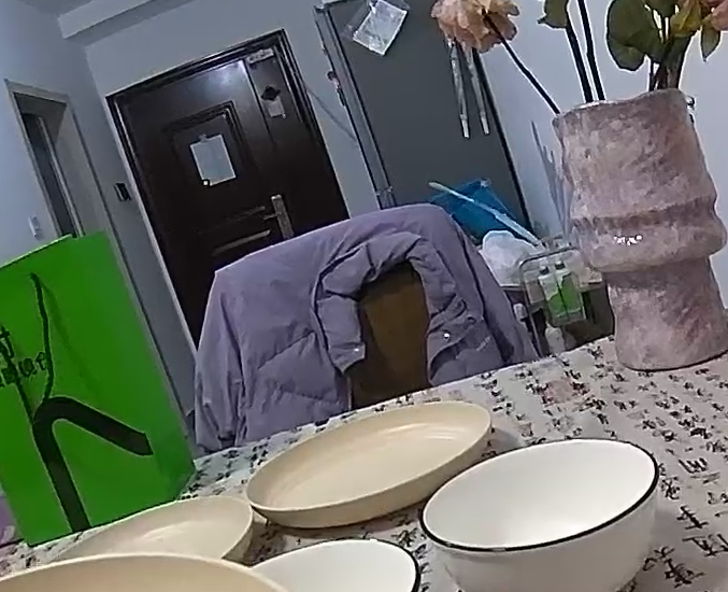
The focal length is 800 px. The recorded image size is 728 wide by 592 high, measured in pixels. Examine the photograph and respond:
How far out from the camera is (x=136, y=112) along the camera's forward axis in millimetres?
5145

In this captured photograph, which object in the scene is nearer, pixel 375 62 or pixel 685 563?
pixel 685 563

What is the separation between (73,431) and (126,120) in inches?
188.56

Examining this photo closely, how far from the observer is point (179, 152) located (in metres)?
5.179

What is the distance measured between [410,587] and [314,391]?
1.092 m

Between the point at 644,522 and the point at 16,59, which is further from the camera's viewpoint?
the point at 16,59

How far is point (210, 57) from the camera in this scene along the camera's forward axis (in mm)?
5075

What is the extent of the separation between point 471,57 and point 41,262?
2825 millimetres

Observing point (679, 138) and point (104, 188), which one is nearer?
point (679, 138)

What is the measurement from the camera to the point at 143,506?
29.23 inches

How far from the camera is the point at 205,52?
16.643ft

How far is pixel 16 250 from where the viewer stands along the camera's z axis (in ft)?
10.578

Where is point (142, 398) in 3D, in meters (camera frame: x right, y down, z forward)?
(-0.216, 0.095, 0.759)

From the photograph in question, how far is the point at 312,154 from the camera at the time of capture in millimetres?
5164

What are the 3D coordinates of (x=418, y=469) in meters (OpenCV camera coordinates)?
(0.044, 0.136, 0.620)

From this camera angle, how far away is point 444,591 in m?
0.416

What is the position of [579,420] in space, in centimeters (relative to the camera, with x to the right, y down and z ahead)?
(17.2, 9.3, 61.9)

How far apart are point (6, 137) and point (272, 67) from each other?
2.062m

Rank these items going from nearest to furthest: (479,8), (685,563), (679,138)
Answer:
(685,563)
(679,138)
(479,8)

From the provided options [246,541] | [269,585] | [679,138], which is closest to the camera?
[269,585]

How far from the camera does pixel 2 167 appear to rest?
332.9 cm

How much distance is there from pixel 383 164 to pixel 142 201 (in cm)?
240.3

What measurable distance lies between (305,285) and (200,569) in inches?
48.97
